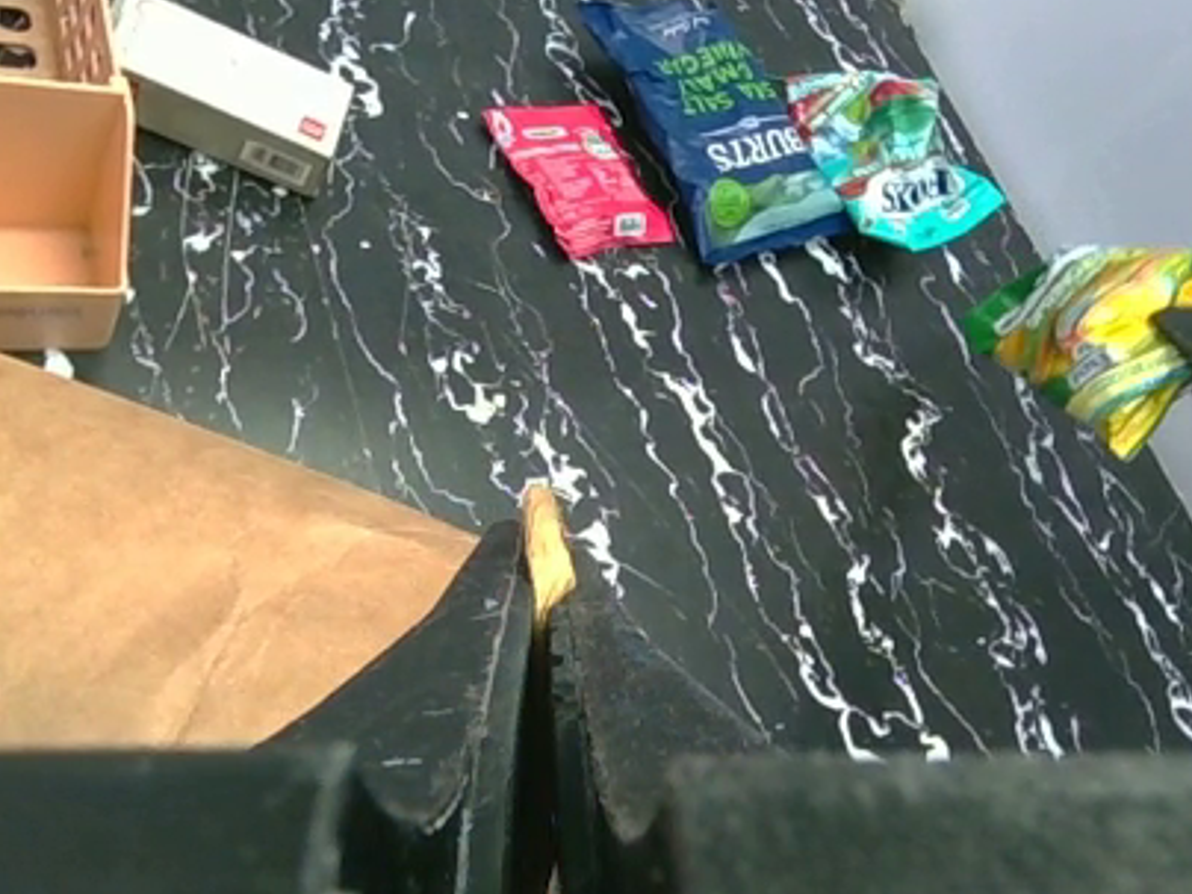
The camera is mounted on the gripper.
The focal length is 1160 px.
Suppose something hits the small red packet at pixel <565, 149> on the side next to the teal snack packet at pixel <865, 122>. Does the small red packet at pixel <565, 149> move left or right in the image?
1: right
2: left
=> 2
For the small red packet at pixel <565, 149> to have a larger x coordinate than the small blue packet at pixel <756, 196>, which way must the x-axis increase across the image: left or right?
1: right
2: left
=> 2
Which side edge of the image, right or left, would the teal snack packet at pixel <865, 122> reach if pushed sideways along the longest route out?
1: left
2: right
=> 1
